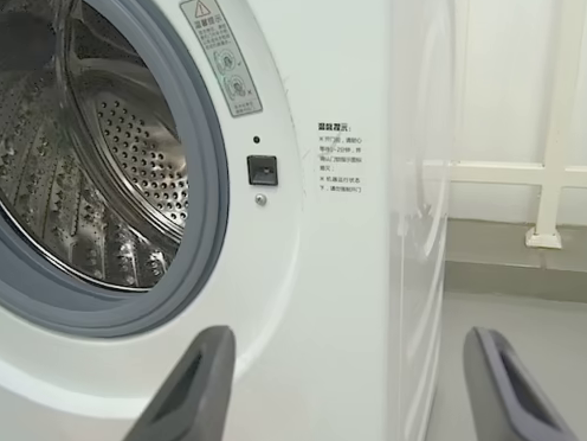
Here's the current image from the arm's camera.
which nearer pixel x=115, y=321 or pixel x=264, y=270:
pixel x=264, y=270
pixel x=529, y=333 distance from lens:
1037 mm
pixel x=272, y=439 camera distance:
485 mm
pixel x=402, y=19 distance to camera:
361 mm
pixel x=51, y=157 depth:
757 mm
pixel x=392, y=142 distance from viewpoint:
372 mm
